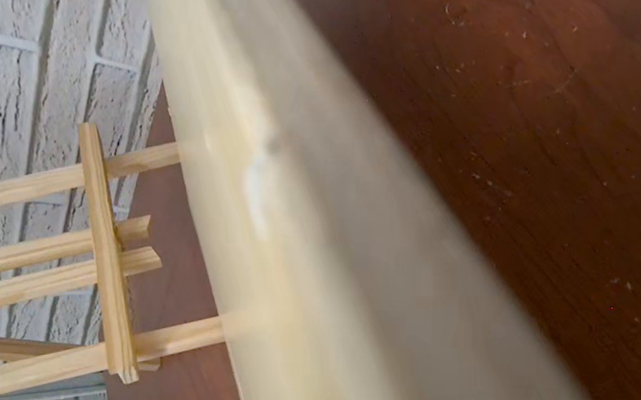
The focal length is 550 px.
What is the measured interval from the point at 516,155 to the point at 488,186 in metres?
0.02

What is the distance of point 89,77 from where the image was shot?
585 millimetres

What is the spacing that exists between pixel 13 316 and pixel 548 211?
0.67 m

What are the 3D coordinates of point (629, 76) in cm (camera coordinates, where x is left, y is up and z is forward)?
(-10.1, 3.8, 16.7)

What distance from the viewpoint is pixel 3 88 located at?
0.57m

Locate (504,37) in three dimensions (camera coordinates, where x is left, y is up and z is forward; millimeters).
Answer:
(-75, 61, 215)

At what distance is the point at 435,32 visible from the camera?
25.2cm

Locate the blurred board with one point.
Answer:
(368, 340)

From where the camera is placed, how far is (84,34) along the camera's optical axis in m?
0.56

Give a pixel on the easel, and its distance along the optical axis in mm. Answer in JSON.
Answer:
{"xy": [107, 255], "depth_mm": 402}

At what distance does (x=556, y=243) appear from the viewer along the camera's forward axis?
0.608 feet

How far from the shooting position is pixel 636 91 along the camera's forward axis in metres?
0.17

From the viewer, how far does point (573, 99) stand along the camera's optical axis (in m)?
0.18

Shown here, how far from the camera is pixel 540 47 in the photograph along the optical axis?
0.656 ft
